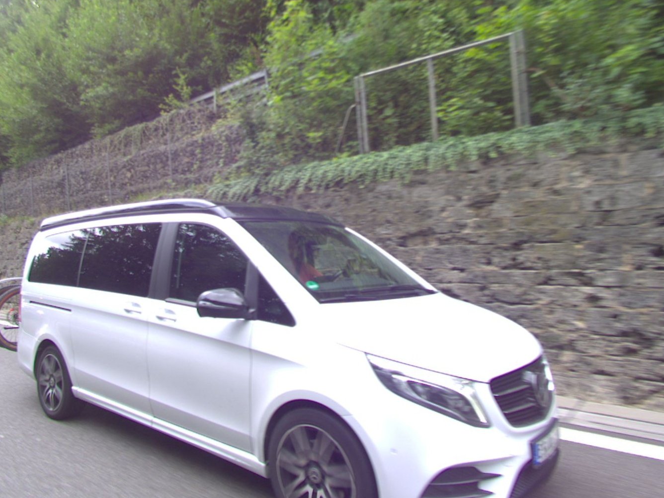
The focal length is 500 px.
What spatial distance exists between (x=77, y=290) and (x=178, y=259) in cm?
124

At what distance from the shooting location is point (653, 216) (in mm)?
5213

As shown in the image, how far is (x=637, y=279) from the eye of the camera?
5.13m

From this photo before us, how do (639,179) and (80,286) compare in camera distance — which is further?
(639,179)

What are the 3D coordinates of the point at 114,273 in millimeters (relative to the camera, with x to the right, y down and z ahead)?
(-1809, 194, 3950)

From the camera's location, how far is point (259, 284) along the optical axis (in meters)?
4.33

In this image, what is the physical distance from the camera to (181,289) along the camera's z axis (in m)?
3.76

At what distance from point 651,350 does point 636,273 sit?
0.72m

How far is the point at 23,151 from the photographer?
20.4 m

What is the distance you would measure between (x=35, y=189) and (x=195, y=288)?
16.7 meters

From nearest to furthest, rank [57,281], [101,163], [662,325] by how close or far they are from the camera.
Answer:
[57,281] → [662,325] → [101,163]

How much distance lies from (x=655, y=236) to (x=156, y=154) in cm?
1113

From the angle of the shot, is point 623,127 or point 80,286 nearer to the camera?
point 80,286

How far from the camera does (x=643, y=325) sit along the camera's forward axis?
16.4ft

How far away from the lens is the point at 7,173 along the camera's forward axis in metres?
20.2

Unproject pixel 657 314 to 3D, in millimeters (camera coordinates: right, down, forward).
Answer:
(3014, 600, 4937)

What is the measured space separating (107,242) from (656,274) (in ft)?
16.8

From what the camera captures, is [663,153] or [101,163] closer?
[663,153]

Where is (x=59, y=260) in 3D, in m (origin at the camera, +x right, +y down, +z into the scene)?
(-2.60, 0.11, 4.50)

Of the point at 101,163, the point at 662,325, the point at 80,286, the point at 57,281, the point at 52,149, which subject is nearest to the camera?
the point at 80,286

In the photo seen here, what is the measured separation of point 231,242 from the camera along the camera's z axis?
526cm

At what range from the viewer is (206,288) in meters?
3.84

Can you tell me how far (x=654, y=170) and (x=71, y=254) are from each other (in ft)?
19.1
